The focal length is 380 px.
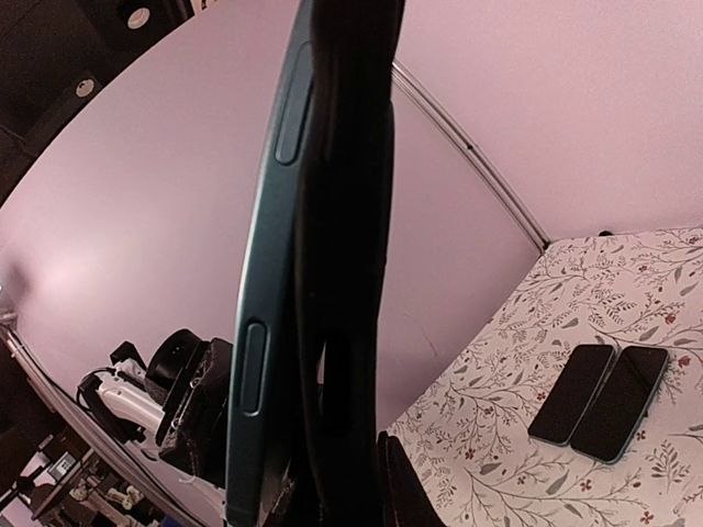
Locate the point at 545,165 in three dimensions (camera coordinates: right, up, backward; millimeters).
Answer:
(364, 183, -629)

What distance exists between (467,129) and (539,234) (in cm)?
29.3

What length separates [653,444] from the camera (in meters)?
0.253

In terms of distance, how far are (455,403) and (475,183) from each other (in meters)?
0.470

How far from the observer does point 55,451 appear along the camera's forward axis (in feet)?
7.280

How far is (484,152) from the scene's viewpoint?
0.754 m

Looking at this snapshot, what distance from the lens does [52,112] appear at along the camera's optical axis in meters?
1.860

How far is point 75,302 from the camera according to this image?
625 mm

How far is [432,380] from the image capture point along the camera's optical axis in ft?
2.521

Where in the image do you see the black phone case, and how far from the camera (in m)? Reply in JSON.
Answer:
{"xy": [346, 276], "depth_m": 0.050}

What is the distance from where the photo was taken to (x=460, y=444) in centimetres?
48.9

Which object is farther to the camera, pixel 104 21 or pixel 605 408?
pixel 104 21

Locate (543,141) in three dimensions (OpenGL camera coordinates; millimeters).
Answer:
(341, 217, -589)

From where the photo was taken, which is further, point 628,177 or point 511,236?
point 511,236

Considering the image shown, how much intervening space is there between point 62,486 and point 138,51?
2399mm

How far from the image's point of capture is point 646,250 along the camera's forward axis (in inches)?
18.13

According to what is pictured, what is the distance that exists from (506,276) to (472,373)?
28.7cm
